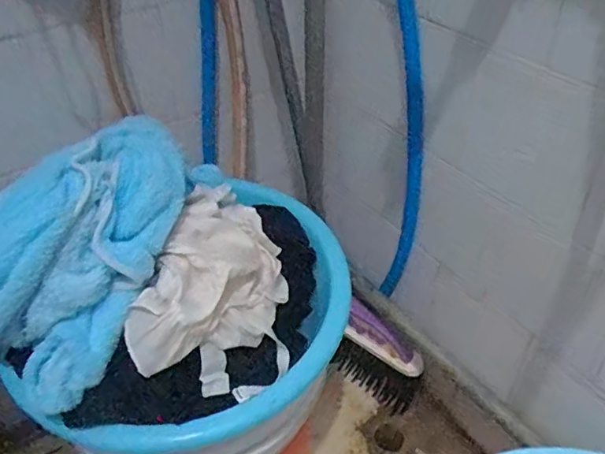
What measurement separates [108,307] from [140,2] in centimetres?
38.8

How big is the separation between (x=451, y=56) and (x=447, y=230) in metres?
0.221

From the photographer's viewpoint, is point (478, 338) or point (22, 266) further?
point (478, 338)

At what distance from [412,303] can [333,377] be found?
0.741 ft

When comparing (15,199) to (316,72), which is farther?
(316,72)

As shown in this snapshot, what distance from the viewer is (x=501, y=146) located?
22.48 inches

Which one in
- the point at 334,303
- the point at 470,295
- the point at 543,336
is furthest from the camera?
the point at 470,295

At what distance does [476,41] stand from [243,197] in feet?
0.918

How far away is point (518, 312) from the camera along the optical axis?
2.096 ft

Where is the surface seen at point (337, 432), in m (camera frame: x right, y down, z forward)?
(0.056, 0.326, 0.869)

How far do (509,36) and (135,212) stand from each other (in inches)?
14.59

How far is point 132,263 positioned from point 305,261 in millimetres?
212

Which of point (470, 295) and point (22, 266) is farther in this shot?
point (470, 295)

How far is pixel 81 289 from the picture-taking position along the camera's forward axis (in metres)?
0.424

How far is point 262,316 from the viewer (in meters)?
0.509

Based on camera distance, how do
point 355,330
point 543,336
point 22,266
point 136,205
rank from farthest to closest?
point 355,330
point 543,336
point 136,205
point 22,266

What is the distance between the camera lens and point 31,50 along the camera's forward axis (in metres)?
0.623

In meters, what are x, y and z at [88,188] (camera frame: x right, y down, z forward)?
(-0.169, -0.030, 0.434)

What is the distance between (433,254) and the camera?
2.396ft

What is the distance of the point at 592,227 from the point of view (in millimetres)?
511

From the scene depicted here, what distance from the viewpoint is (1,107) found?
0.656 metres

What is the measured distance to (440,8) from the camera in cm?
54.7

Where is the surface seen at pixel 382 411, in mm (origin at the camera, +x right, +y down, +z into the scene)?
(132, 303, 904)
